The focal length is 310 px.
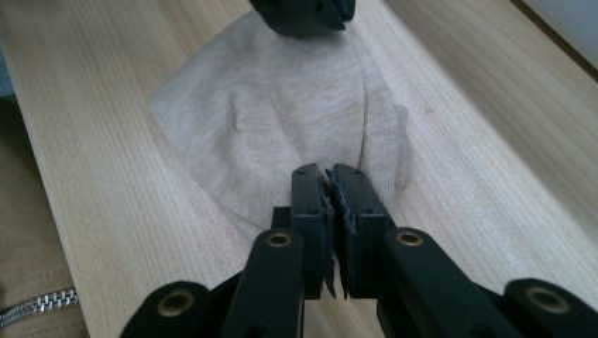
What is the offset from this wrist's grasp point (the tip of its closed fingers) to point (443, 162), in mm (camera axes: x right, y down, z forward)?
(48, -9, 7)

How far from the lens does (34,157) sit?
0.141 meters

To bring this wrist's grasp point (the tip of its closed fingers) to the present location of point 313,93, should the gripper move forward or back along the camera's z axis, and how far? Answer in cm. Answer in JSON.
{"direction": "back", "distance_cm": 1.8}

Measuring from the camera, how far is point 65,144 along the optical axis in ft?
0.455

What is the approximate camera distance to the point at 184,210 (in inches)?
4.92

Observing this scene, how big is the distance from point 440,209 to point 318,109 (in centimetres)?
6.2

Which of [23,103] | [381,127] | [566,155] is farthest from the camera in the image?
[23,103]

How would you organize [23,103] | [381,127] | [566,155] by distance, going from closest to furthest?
[381,127] → [566,155] → [23,103]

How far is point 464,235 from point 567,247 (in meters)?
0.035

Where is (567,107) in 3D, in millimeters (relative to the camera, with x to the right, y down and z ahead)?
(107, -24, 121)

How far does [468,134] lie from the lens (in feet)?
0.400

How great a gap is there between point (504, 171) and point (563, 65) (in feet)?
0.177

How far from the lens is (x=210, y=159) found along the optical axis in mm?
102

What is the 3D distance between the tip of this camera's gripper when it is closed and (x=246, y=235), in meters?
0.036

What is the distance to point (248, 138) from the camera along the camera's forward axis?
10.0 centimetres

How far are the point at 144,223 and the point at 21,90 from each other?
0.098m

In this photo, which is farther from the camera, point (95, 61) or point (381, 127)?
point (95, 61)

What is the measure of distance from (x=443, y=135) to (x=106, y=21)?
173 mm

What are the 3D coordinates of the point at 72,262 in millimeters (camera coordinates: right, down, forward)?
(-92, 38, 123)

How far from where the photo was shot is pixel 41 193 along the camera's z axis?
135 millimetres

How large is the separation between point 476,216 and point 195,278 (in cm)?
10.8

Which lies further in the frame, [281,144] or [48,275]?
[48,275]

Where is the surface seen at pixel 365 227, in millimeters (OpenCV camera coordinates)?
(14, 12, 64)

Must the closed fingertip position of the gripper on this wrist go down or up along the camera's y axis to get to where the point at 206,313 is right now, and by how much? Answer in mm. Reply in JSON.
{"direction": "down", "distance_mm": 18}

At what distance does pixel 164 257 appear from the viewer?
12.1 cm

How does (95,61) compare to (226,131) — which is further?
(95,61)

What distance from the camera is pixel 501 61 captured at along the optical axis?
0.129 m
